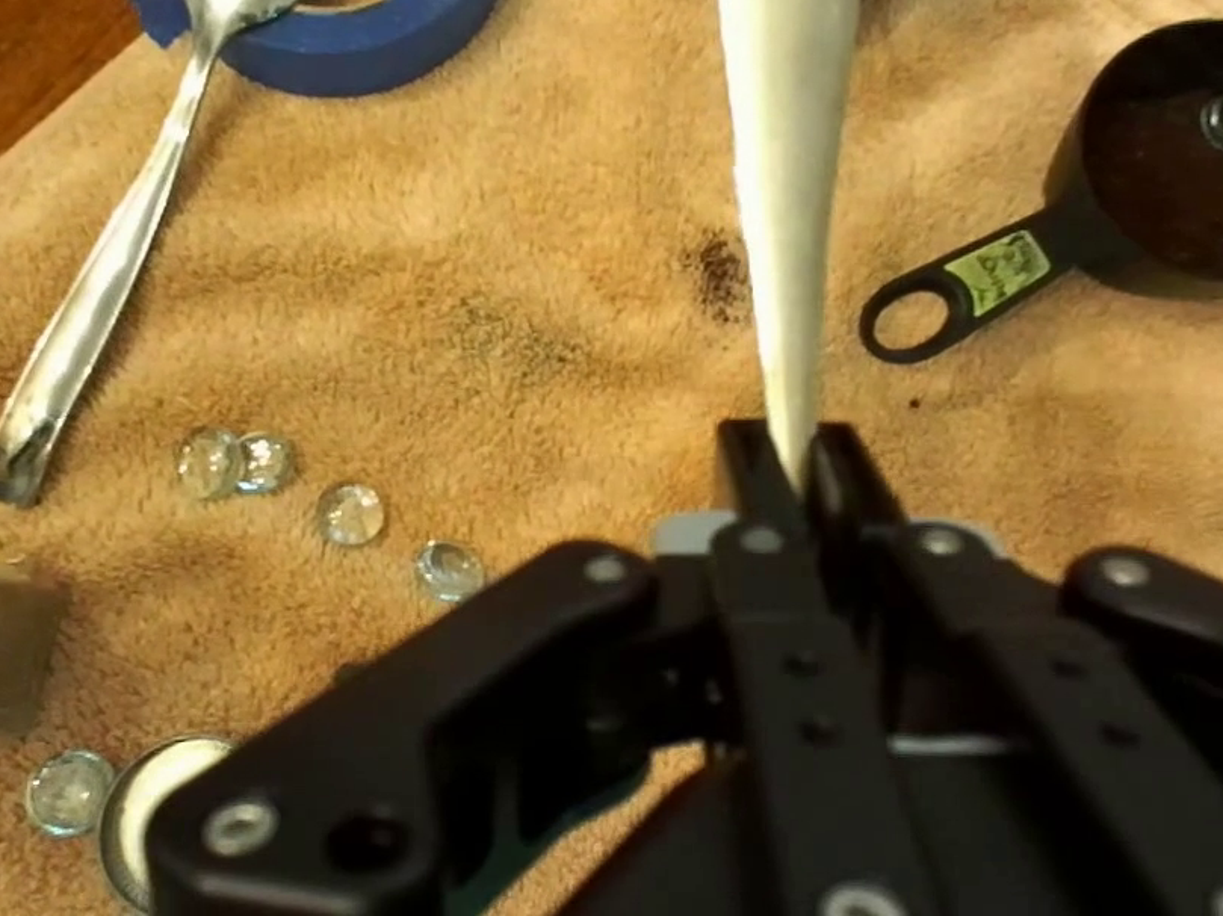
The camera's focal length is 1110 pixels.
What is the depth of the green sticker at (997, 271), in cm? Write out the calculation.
True span: about 2.5 cm
Opposite edges: (968, 287), (1041, 248)
Span in the image = sqrt((1041 - 968)^2 + (287 - 248)^2) = 83 px
Depth = focal length * true span / span in the image = 1110 * 2.5 / 83 = 33.4 cm
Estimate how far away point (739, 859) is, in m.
0.082
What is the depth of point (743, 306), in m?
0.341
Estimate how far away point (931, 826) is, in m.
0.087
